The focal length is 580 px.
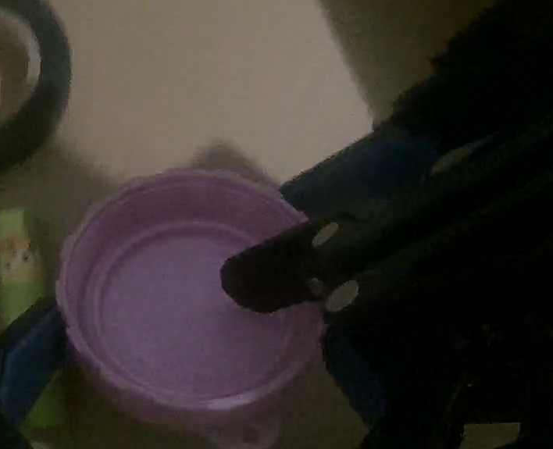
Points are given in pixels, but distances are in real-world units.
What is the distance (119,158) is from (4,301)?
0.061 m

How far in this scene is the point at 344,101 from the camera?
221mm

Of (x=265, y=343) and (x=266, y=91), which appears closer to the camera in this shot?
(x=265, y=343)

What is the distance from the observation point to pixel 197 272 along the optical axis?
0.163m

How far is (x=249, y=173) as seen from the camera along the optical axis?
202 mm

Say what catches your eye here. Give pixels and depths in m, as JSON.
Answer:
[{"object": "black tape roll", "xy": [45, 100], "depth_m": 0.169}, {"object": "small green tube", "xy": [16, 264], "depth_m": 0.155}, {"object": "purple bowl", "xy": [178, 287], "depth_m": 0.160}]

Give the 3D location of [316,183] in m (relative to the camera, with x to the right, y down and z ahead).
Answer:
(0.011, -0.011, 0.165)

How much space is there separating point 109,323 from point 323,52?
0.133 metres

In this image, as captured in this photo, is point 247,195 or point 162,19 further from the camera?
point 162,19

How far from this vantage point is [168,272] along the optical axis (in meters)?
0.161

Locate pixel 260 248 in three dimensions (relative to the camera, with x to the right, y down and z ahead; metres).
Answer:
(-0.004, 0.006, 0.140)

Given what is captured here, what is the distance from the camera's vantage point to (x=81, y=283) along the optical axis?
14.9 cm

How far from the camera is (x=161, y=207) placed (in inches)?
6.39

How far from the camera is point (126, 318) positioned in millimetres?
153

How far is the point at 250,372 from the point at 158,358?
0.024m

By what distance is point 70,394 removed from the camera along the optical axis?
0.552 feet

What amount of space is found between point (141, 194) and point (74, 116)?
0.048 metres

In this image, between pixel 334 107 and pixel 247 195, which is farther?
pixel 334 107
